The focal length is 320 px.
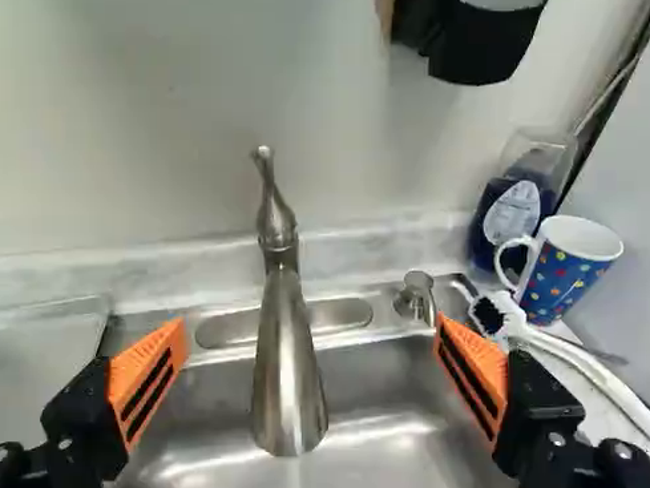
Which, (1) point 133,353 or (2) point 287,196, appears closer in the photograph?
(1) point 133,353

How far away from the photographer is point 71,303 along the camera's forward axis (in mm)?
449

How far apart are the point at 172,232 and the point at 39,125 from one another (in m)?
0.19

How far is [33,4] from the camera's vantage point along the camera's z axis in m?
0.27

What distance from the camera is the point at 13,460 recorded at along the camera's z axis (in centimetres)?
9.2

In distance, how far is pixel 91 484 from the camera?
0.09 meters

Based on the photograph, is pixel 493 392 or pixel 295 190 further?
pixel 295 190

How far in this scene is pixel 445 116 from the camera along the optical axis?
0.43m

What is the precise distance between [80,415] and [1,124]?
1.268 feet

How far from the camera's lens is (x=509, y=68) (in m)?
0.31

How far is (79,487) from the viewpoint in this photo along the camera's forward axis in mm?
84

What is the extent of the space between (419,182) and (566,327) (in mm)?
304

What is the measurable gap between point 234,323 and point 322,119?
0.31 m

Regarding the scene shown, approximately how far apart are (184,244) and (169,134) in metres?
0.16

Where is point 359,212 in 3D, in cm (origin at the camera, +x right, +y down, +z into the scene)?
(5.3, -5.0, 50.4)

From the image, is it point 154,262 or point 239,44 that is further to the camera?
point 154,262

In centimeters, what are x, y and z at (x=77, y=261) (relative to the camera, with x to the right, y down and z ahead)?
(-35.1, 2.4, 42.8)

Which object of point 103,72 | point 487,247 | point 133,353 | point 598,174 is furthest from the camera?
point 487,247

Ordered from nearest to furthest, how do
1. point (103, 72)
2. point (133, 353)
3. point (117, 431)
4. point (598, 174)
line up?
point (117, 431) < point (133, 353) < point (103, 72) < point (598, 174)

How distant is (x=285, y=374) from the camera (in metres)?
0.20

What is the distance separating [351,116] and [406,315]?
0.967 feet

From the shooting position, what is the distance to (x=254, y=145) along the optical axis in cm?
40.0

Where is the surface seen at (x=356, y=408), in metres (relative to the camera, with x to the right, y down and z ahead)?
(0.052, 0.274, 0.523)
